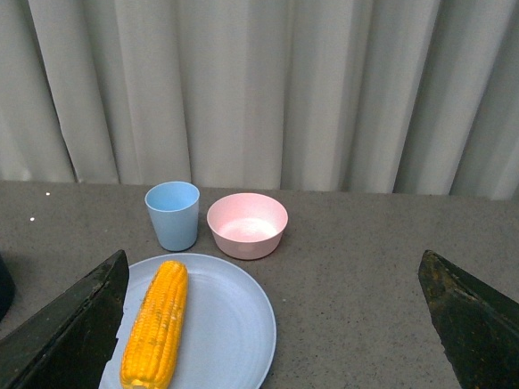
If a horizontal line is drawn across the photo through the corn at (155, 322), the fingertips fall above it.
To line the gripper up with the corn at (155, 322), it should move 9.2cm to the left and 23.8cm down.
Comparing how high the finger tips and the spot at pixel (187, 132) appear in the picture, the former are lower.
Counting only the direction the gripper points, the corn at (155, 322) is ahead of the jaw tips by 16.3cm.
